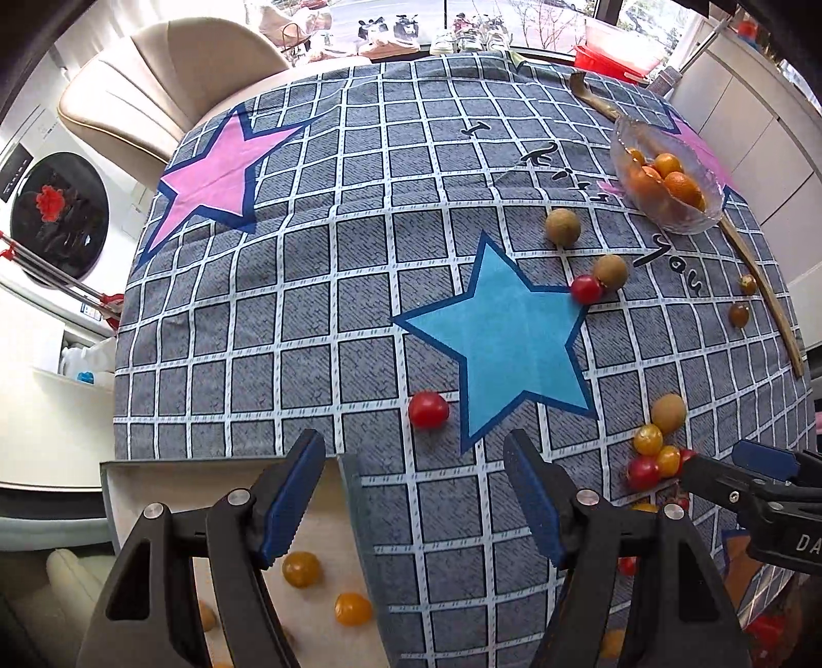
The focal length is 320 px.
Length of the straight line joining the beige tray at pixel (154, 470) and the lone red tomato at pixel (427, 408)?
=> about 21.3 cm
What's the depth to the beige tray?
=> about 16.7 cm
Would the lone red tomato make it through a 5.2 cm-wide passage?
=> yes
